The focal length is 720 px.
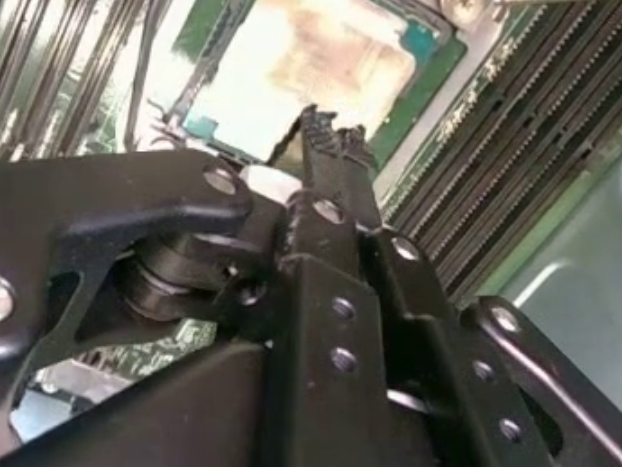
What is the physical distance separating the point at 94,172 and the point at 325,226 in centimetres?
4.1

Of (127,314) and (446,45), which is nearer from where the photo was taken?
(127,314)

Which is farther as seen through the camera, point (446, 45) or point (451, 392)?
point (446, 45)

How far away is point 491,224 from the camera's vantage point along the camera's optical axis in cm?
21.1

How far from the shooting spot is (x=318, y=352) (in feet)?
0.269

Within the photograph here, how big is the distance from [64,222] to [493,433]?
56 millimetres

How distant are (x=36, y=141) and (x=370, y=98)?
88 millimetres

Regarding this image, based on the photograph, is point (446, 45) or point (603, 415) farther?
point (446, 45)

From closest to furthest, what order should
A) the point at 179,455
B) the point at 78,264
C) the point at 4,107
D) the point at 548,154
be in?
the point at 179,455
the point at 78,264
the point at 4,107
the point at 548,154

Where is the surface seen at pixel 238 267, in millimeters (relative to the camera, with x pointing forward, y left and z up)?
(111, 11, -5)

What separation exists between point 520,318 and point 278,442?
0.070m

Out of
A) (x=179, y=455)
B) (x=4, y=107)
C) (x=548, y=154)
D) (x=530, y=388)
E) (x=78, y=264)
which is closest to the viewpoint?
(x=179, y=455)

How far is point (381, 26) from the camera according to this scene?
0.560 feet

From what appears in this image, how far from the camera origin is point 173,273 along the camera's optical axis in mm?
106

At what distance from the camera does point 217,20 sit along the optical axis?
172mm

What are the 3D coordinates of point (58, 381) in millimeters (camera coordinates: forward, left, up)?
(236, 84, -49)

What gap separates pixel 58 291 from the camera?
0.306ft

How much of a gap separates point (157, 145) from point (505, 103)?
9.1 cm

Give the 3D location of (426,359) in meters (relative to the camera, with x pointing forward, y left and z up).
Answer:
(0.099, -0.015, -0.017)

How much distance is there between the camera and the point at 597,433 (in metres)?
0.105

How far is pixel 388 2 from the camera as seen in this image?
0.559 feet

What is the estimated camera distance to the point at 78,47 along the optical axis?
6.76 inches

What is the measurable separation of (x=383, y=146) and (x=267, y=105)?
0.115ft
